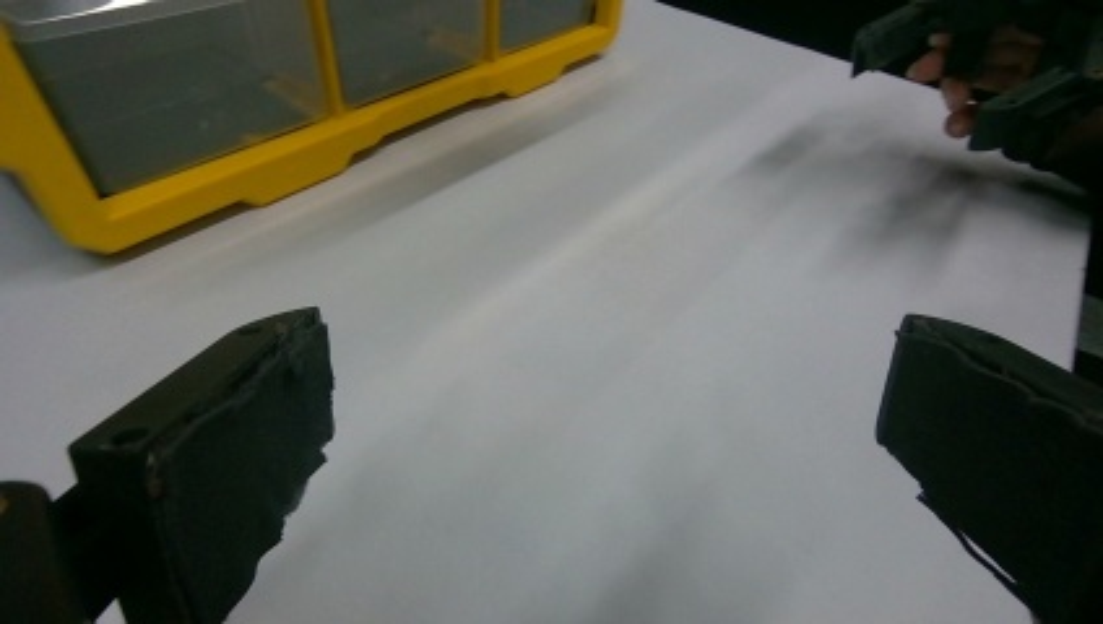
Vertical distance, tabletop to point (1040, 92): 3.7 inches
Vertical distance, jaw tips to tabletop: 3.7 inches
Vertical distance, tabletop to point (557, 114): 0.0 inches
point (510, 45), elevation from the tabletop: 1.2 inches
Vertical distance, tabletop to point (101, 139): 1.9 inches
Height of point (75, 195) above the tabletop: 1.4 inches
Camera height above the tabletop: 7.0 inches
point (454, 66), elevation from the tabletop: 1.1 inches
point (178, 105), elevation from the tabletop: 2.1 inches
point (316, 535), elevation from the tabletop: 0.0 inches
